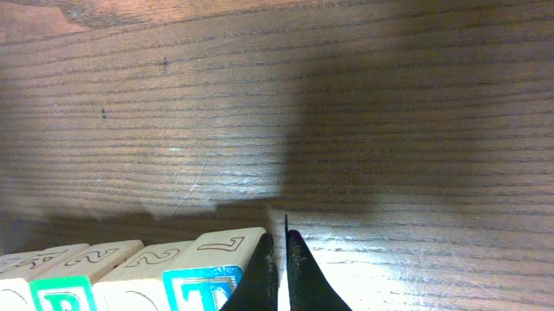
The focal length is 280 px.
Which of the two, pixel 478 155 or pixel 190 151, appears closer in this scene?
pixel 478 155

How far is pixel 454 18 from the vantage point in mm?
90

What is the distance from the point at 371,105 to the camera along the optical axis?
0.099 metres

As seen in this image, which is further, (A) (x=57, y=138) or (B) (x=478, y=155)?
(A) (x=57, y=138)

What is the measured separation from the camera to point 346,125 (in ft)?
0.335

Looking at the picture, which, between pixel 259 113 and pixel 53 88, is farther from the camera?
pixel 53 88

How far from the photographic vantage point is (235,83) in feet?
0.358

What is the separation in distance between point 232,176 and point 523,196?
0.103m

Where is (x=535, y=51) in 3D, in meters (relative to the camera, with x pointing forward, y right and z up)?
(0.086, 0.081, 0.032)

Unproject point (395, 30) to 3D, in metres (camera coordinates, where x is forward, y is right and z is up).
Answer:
(0.094, 0.041, 0.042)

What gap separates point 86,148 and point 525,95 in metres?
0.173

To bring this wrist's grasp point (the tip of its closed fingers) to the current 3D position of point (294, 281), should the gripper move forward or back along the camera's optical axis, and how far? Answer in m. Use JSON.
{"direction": "back", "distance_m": 0.024}

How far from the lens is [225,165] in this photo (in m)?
0.115

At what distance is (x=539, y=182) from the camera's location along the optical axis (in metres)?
0.091

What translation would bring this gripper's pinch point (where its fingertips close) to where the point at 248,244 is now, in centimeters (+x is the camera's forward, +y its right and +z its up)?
(0.7, -0.9, 0.2)

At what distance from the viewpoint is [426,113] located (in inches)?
3.77

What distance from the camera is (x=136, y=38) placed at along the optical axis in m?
0.116

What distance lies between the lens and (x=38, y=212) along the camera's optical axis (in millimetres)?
143

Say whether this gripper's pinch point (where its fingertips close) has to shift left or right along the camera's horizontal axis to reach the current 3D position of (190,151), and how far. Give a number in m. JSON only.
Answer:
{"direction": "left", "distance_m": 0.035}

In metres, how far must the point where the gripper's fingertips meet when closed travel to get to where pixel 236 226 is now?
0.029

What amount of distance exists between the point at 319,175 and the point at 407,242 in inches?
1.59

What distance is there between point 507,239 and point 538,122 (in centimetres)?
4.1

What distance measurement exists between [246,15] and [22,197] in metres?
0.146

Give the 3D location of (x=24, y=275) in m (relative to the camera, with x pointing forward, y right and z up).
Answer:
(0.108, -0.097, -0.047)

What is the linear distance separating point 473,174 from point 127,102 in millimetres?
137
